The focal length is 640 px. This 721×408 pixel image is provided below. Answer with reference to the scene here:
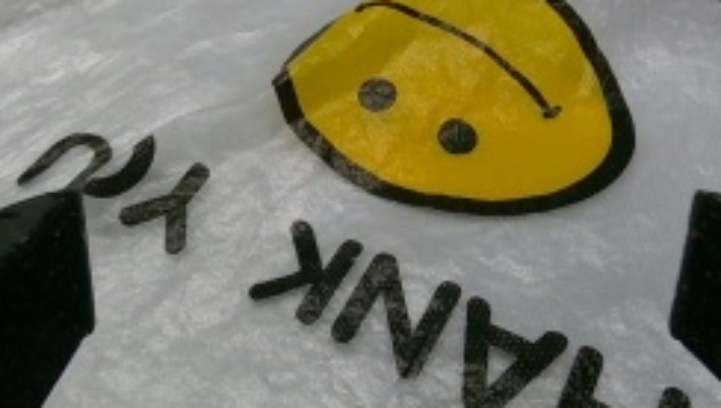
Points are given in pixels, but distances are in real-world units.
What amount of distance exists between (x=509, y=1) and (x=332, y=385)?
5.34 inches

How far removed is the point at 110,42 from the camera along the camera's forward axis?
232 millimetres

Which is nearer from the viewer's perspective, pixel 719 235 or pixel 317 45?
pixel 719 235

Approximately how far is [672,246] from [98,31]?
208 millimetres

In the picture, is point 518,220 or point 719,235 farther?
point 518,220

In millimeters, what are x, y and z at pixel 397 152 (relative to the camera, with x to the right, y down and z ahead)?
(11, -16, 194)

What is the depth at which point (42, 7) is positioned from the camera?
0.247 meters

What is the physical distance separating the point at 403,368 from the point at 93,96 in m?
0.141

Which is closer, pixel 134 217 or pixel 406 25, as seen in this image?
pixel 134 217

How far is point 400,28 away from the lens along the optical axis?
208 mm

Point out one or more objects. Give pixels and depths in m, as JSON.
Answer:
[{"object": "bag", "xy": [178, 72], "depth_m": 0.221}]

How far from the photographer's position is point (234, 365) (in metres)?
0.157

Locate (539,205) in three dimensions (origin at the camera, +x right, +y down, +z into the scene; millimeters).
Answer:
(49, 0, 182)

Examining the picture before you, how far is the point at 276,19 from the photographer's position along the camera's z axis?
0.236 metres

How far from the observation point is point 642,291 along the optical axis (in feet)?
0.547

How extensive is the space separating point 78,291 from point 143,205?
103mm

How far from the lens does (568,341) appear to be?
159mm

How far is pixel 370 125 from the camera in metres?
0.199
